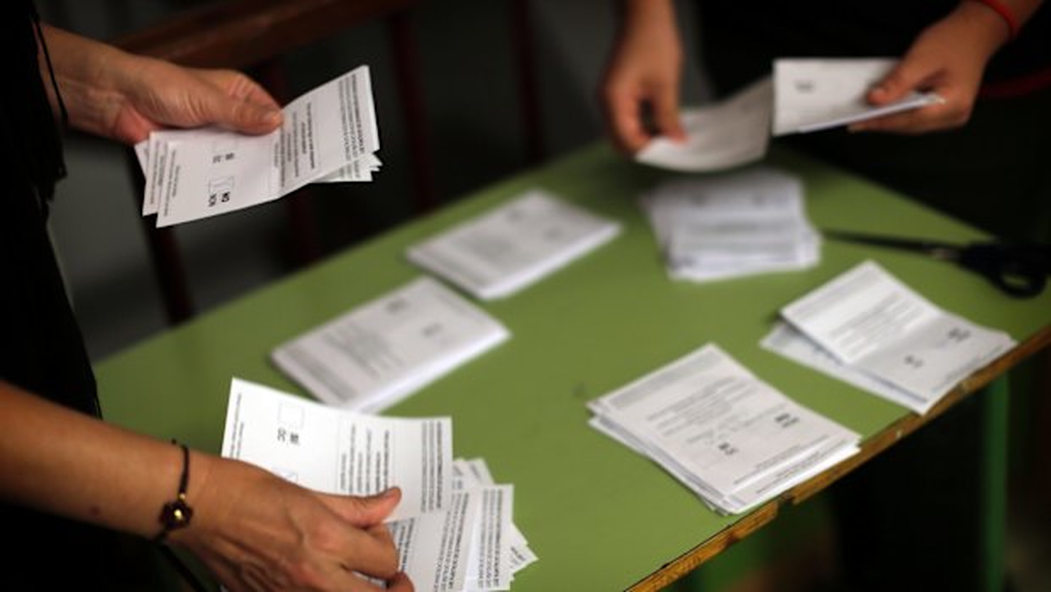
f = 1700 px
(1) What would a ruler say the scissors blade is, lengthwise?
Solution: approx. 0.4 ft
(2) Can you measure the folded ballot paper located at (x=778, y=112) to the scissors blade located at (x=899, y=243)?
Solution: approx. 0.5 ft
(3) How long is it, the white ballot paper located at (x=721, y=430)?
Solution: approx. 0.6 ft
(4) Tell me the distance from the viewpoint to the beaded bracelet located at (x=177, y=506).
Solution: approx. 3.4 ft
